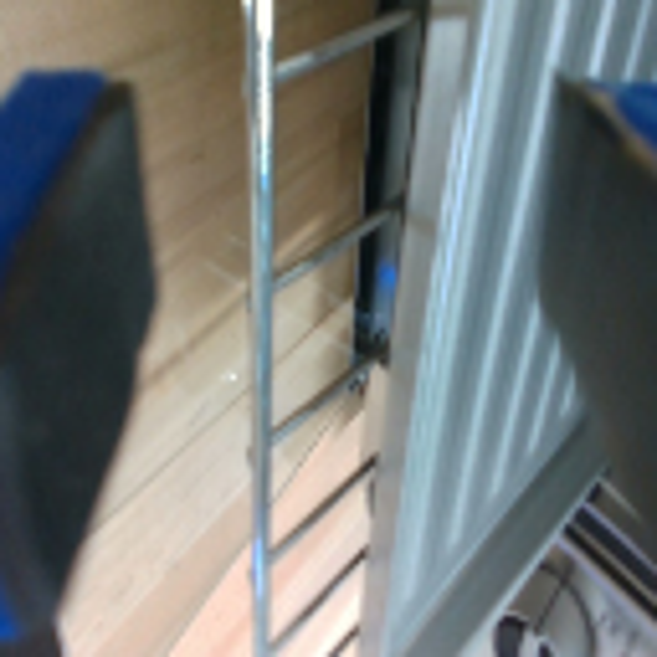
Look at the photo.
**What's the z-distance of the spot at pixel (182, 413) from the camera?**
About 227 mm

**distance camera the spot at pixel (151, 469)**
About 225 mm

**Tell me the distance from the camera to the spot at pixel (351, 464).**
About 365 mm

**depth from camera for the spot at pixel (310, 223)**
About 248 mm

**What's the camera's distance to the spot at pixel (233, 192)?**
About 209 mm

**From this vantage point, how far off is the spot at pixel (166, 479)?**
About 233 mm

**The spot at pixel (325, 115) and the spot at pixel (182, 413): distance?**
About 96 mm

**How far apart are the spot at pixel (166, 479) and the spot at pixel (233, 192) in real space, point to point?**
About 84 mm

